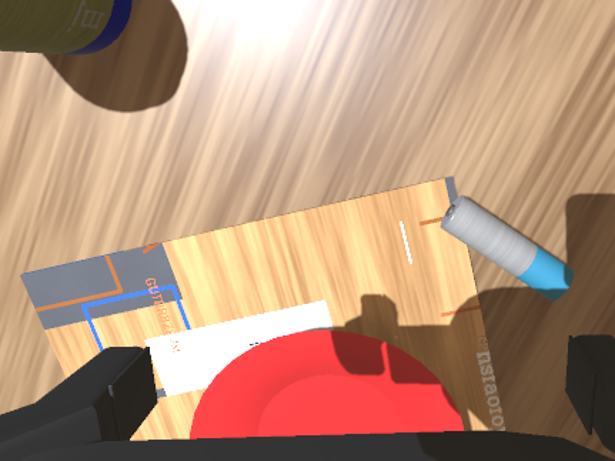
the battery near (507, 249) camera depth: 0.225 meters.
point (187, 340) camera depth: 0.287 meters.
point (338, 294) camera depth: 0.266 meters.
point (341, 294) camera depth: 0.266 meters.
point (561, 239) camera depth: 0.239 meters.
point (39, 346) camera depth: 0.305 meters.
point (239, 227) distance from lens: 0.265 meters.
